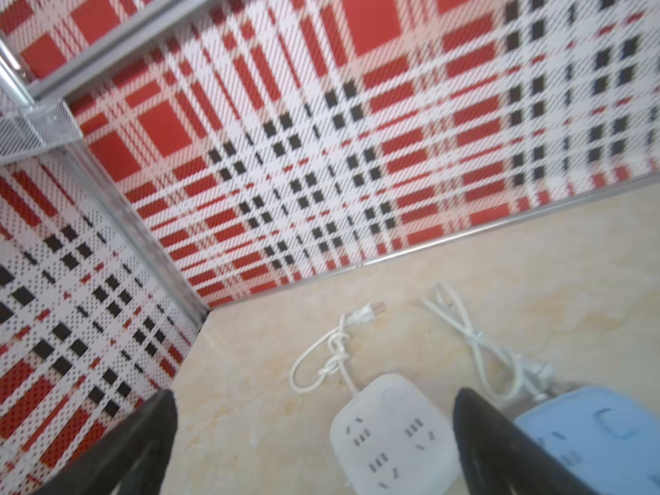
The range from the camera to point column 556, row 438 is 224 millimeters.
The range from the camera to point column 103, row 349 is 455 millimeters.
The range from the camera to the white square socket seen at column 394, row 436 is 264 millimeters.
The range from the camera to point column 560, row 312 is 332 millimeters.
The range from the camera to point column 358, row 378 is 358 millimeters.
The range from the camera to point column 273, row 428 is 347 millimeters.
